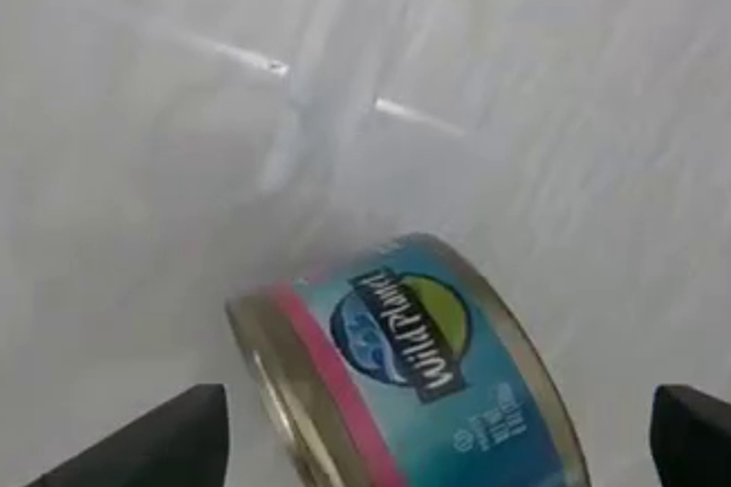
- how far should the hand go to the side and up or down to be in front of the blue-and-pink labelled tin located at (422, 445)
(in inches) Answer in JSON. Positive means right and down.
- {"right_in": -0.1, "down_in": 0.4}
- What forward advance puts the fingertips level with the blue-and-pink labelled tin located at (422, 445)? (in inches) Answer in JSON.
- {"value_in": 0.3}
